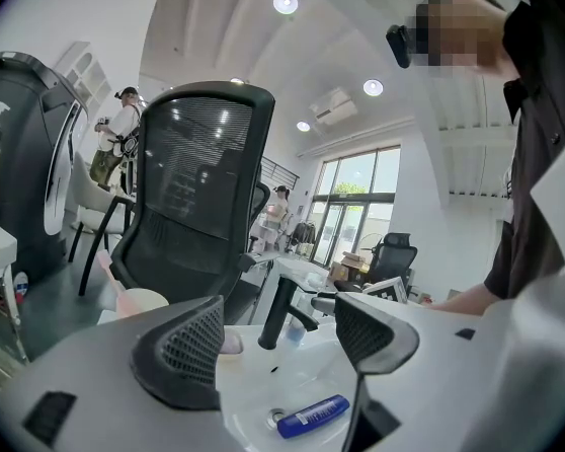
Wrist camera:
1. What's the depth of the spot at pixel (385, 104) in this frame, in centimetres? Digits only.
301.3
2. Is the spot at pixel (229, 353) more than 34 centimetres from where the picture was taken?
no
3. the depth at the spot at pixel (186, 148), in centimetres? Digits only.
29.1
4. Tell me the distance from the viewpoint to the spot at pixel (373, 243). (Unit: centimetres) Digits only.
363.8
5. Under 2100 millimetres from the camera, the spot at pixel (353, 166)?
no
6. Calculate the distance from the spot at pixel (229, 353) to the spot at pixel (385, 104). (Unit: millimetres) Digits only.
5324
